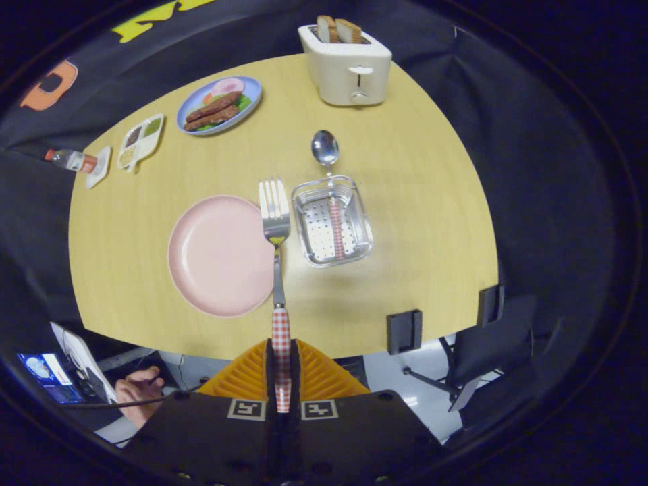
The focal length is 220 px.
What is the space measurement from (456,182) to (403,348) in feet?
1.074

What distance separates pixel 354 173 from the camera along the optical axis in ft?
1.077

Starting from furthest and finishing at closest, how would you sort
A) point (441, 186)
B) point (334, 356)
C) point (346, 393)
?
point (441, 186) → point (334, 356) → point (346, 393)

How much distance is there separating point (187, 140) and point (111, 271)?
391 mm

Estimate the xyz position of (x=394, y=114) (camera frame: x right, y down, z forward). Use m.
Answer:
(0.153, -0.290, 0.342)

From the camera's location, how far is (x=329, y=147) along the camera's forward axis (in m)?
0.259

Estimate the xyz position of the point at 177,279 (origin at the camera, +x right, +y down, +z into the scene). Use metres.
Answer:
(-0.237, 0.068, 0.294)

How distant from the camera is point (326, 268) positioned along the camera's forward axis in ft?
1.021

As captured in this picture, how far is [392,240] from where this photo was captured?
312mm

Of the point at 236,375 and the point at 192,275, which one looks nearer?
the point at 236,375

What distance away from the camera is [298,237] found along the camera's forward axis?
31.8 centimetres

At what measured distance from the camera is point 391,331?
279 millimetres

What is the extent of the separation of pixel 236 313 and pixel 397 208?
11.83 inches

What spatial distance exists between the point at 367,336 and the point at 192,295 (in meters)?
0.285

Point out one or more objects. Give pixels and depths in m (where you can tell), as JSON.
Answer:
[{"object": "white toaster", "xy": [346, 63]}, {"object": "empty pink plate", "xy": [217, 256], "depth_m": 0.314}, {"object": "round wooden table", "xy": [420, 202], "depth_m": 0.319}, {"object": "wire cutlery holder", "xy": [356, 220]}, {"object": "fork", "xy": [276, 222], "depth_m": 0.163}, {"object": "bottle", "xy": [73, 160]}]

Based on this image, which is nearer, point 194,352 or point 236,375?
point 236,375

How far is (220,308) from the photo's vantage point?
29.6 cm

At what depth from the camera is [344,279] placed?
0.308 meters
